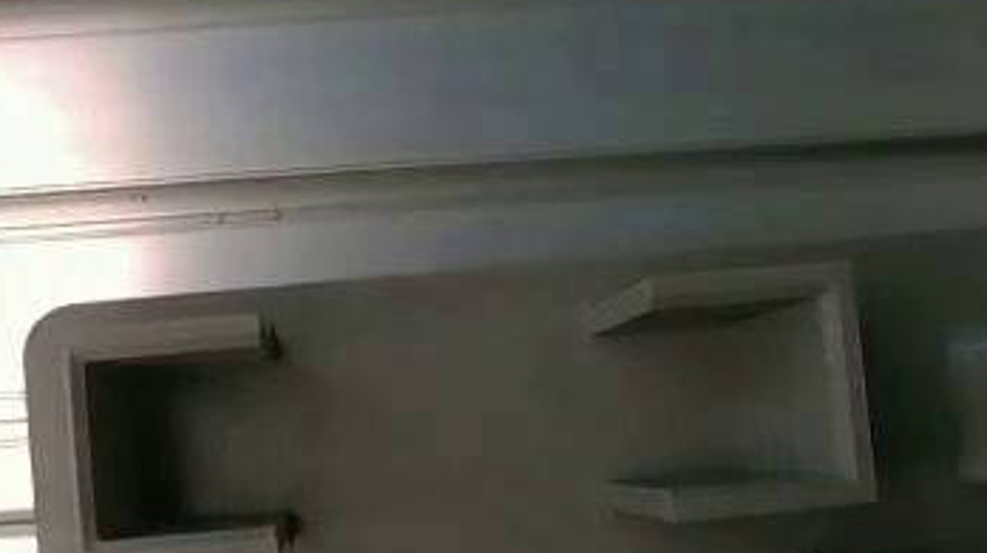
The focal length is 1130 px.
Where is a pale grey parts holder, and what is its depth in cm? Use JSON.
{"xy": [772, 336], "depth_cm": 19.3}
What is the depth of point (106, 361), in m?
0.179
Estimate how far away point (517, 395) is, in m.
0.210
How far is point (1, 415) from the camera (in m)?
0.218
